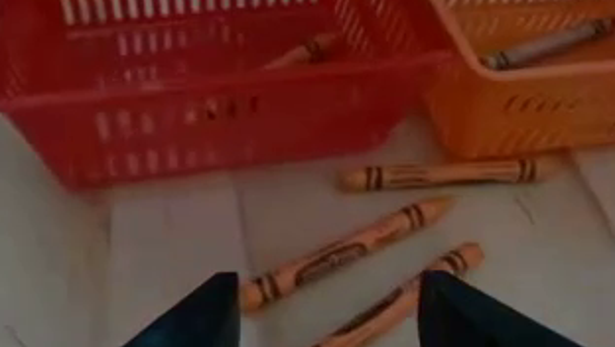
Order the point at (479, 28) and the point at (186, 87) by distance to the camera: which is closest?
A. the point at (479, 28) B. the point at (186, 87)
Answer: B
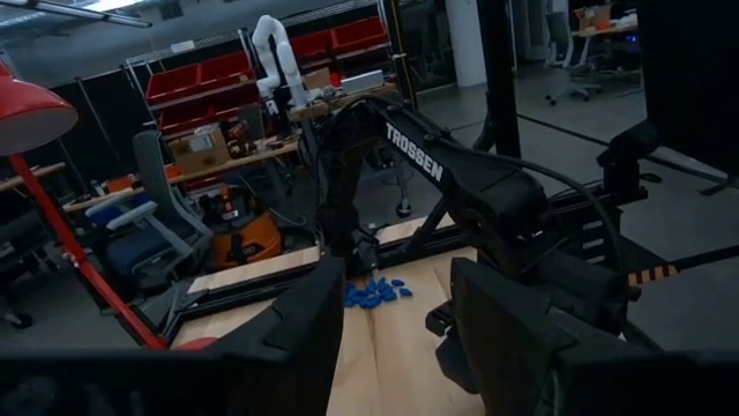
Order the point at (125, 194) and the point at (395, 62) by distance to the camera: which is closest?
A. the point at (125, 194) B. the point at (395, 62)
Answer: A
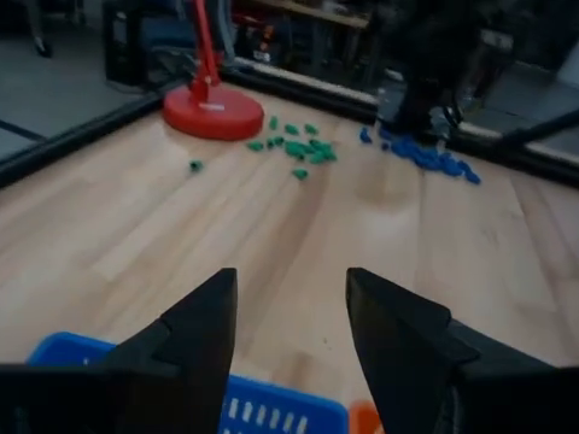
Order the point at (74, 31) and the point at (134, 166) by distance to the camera: which is closest?
A. the point at (74, 31) B. the point at (134, 166)
Answer: B
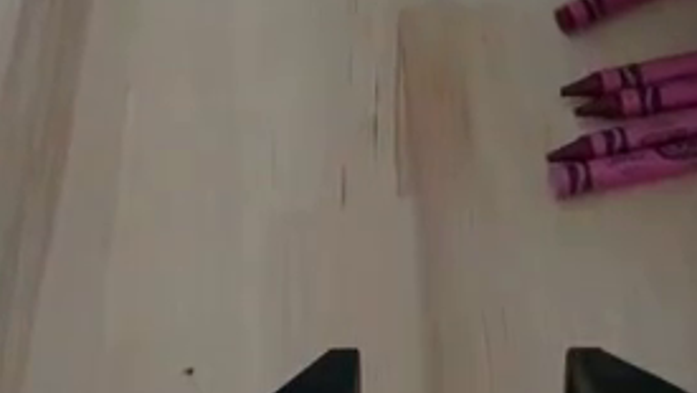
Order the point at (59, 69) and the point at (470, 310) by distance to the camera: which is closest?
A. the point at (470, 310) B. the point at (59, 69)
Answer: A
